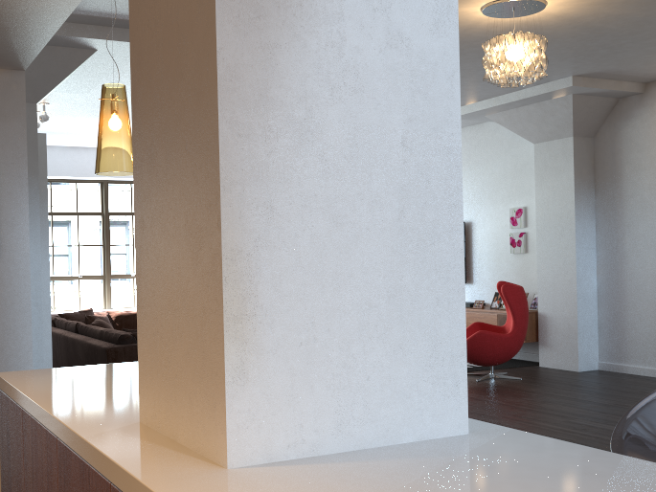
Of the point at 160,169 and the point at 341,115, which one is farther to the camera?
the point at 160,169

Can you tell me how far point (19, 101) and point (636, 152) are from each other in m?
6.28

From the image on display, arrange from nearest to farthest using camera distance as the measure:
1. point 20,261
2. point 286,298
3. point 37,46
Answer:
point 286,298
point 37,46
point 20,261

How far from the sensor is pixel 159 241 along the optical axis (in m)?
2.02

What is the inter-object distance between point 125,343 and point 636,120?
5616 millimetres

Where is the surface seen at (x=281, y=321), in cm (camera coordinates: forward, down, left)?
(173, 15, 10)

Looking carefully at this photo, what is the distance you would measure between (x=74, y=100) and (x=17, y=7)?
16.0 ft

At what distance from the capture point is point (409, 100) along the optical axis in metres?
1.90

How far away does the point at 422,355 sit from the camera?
6.25 feet

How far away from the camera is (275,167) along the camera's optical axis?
5.70ft

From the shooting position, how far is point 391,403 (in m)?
1.86

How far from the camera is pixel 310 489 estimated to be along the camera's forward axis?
151 centimetres

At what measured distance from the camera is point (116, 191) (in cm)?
1273

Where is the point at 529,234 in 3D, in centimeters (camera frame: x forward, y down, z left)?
(1030, -13, -242)

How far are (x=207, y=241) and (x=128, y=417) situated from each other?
0.75m

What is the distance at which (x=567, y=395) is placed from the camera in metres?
7.67

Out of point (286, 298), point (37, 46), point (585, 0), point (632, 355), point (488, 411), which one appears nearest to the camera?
point (286, 298)

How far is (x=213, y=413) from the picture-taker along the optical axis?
5.68ft

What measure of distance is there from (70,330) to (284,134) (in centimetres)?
830

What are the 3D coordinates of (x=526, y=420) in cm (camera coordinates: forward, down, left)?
(655, 134, -152)

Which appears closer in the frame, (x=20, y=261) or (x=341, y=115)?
(x=341, y=115)

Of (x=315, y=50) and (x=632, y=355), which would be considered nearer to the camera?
(x=315, y=50)

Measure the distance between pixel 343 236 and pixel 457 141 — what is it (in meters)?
0.38
